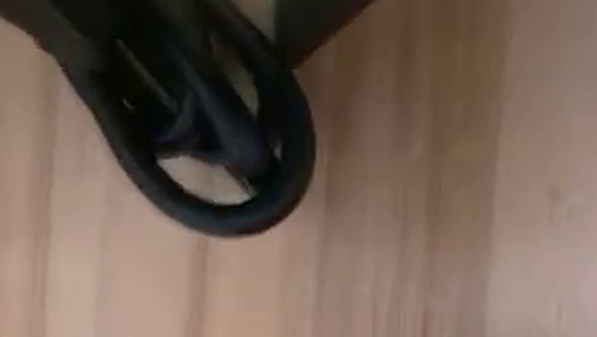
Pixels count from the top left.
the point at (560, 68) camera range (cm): 8.9
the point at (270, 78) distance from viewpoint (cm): 9.3
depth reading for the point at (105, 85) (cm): 9.7
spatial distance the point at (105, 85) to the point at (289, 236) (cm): 3.9
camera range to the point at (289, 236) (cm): 9.8
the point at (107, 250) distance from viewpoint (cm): 10.9
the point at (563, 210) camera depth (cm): 8.8
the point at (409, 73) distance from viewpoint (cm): 9.3
